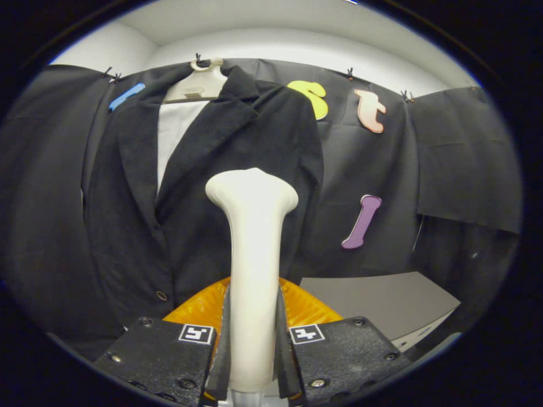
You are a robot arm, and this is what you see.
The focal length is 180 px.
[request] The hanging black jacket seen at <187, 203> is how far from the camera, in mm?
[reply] About 216 mm.
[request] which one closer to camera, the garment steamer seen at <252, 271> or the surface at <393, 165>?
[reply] The garment steamer seen at <252, 271>.
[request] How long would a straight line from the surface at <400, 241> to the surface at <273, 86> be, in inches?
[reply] About 37.5 in.
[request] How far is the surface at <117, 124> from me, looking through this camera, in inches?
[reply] About 7.5 in.
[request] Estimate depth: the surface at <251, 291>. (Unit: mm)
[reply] About 105 mm.
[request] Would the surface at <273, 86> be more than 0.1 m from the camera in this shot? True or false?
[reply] True.
